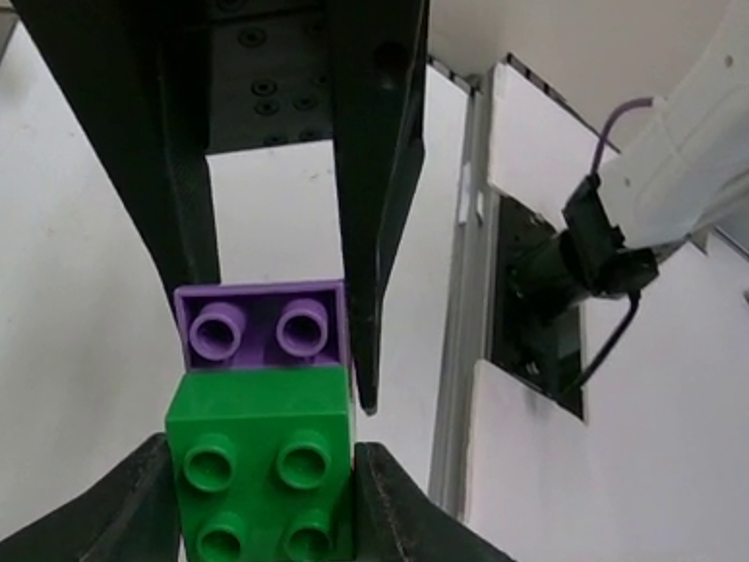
Question: Does the purple plastic brick at pixel (239, 326) have a width above 30 mm? Return a boolean.
Answer: false

Question: Taking the green plastic brick at pixel (260, 440) as the starting point, is the purple plastic brick at pixel (239, 326) up or down in the frame?
Answer: up

Question: hey, quick one: which side does the green plastic brick at pixel (260, 440) need to scoot toward to be centred horizontally in the picture?
Answer: right

Question: left or right: which way should the purple plastic brick at pixel (239, 326) move to be centred horizontally in the shot?
Answer: right

